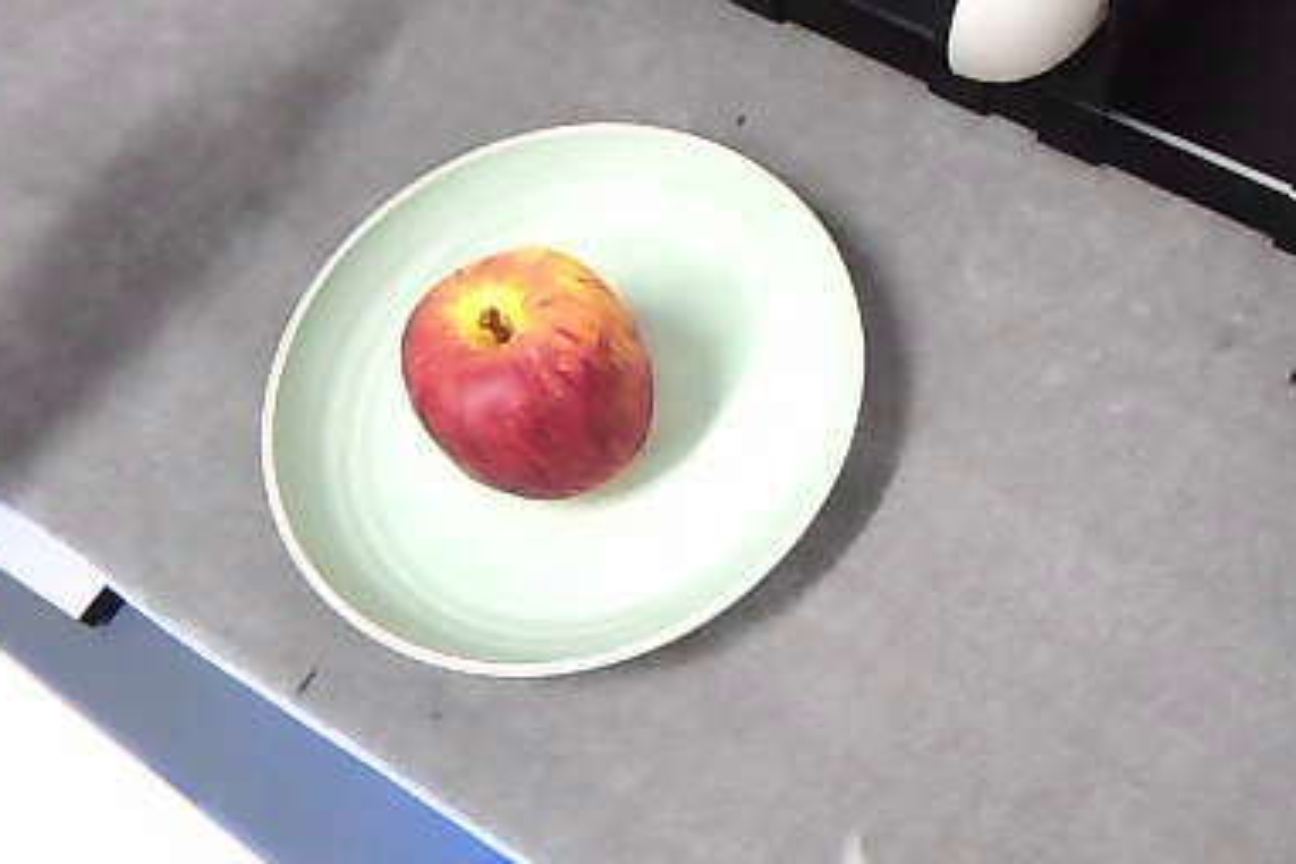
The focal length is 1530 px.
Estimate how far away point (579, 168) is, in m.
0.528
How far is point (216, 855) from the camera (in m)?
0.477
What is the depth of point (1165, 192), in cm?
51.2
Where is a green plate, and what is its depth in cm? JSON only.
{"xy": [477, 579], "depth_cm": 49.2}
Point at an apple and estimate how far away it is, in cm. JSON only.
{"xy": [525, 358], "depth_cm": 44.4}
